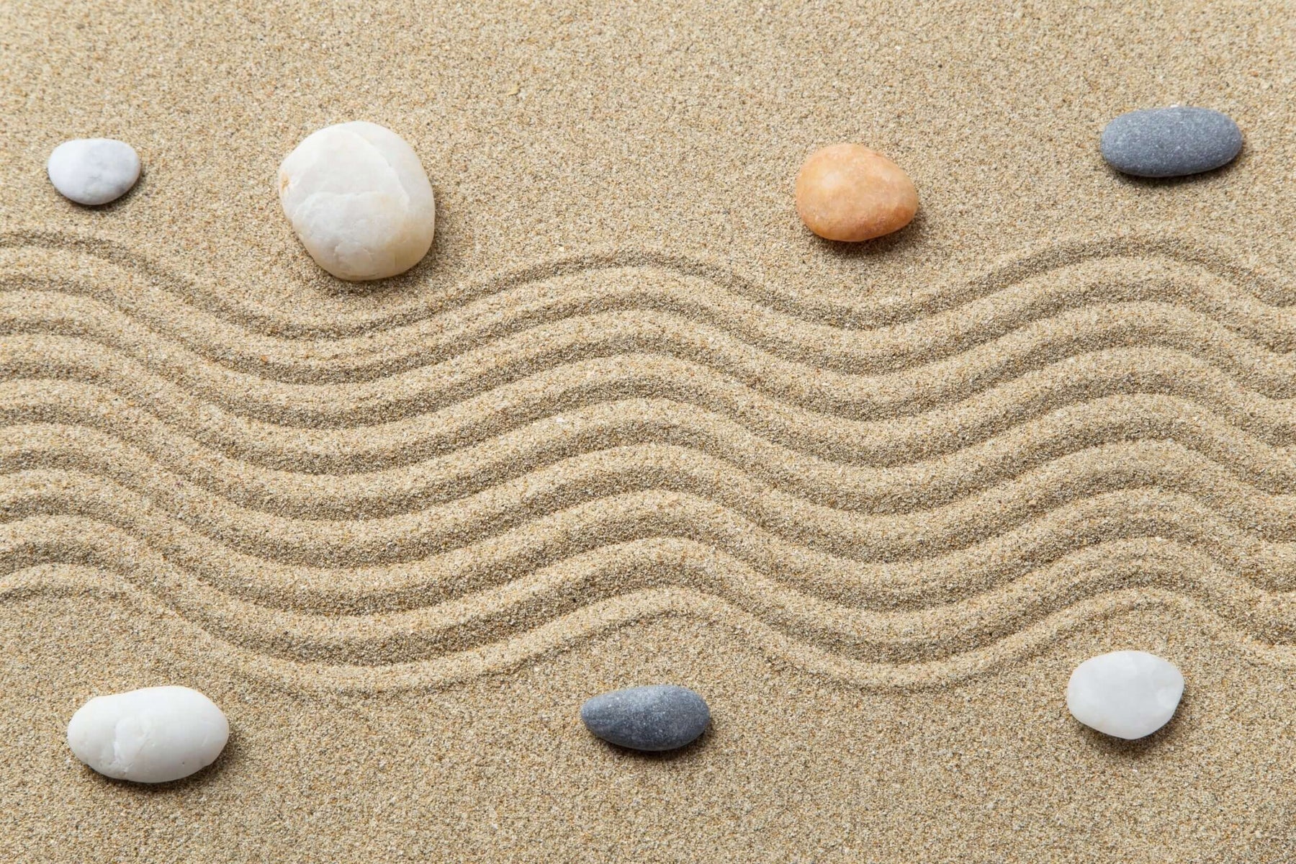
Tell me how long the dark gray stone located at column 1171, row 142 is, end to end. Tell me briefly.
Around 1.4 in long.

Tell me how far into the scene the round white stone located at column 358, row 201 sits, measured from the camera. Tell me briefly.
I'd say 11.5 in.

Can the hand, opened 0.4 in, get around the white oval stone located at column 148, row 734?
No.

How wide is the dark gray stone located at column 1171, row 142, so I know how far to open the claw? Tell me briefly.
About 0.7 in across.

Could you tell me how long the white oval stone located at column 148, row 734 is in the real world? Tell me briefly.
close to 1.4 in

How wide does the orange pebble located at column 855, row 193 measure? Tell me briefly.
Something like 0.9 in.

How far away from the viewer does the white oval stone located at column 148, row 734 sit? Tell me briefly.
The depth is 10.8 in.

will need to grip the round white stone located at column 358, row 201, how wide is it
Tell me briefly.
Somewhere near 1.4 in.

